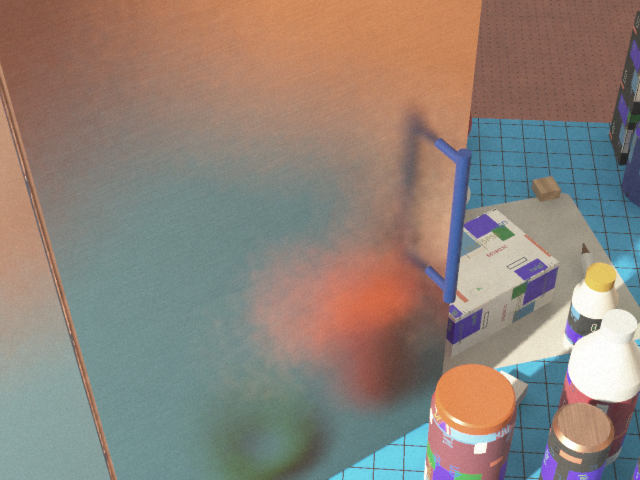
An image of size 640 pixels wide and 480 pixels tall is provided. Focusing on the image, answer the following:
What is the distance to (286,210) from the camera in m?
0.74

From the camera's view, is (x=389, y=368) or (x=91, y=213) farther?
(x=389, y=368)

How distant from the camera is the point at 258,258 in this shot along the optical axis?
0.75 meters

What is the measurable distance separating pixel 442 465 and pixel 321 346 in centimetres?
17.7

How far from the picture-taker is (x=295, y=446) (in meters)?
0.94

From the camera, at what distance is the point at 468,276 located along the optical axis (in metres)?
1.12

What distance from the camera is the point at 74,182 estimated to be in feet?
2.02

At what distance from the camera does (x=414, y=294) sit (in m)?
0.90

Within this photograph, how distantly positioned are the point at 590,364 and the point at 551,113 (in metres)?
1.65

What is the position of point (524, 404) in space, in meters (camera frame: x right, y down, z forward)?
(0.214, 0.172, 1.075)

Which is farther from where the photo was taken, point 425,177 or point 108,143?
point 425,177

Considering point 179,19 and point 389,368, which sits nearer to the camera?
point 179,19

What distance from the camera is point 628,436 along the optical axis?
3.426ft

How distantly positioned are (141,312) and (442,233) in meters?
0.28

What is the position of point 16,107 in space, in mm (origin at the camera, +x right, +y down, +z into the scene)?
(-166, -72, 561)

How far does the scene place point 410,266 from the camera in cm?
87.0

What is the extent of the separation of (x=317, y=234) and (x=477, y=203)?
1.848ft
